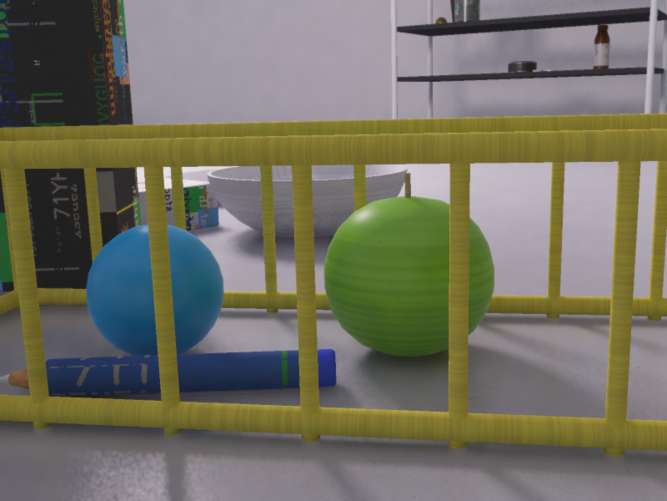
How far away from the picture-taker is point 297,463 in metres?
0.22

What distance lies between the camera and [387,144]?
0.21 meters

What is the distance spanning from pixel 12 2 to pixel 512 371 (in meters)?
0.33

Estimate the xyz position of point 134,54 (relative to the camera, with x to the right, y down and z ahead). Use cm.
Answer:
(-101.4, -99.7, 379.6)

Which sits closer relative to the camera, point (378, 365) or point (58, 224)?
point (378, 365)

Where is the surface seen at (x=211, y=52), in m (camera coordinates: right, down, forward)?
(-0.582, -0.944, 3.548)

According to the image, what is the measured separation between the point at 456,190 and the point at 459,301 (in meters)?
0.03

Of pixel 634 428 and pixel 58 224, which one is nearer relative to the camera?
pixel 634 428

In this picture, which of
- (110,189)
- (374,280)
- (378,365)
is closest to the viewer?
(374,280)

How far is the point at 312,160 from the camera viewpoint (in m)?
0.22

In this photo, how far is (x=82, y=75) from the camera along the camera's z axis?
0.41 m

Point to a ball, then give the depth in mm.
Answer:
[132,291], 288 mm

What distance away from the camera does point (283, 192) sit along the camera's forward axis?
0.53 meters

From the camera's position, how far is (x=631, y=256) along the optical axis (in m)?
0.21

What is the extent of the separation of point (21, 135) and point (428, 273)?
23.0 cm

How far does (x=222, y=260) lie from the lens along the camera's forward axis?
1.672 ft

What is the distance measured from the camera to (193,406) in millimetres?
242

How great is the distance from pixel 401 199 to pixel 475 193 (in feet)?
1.74
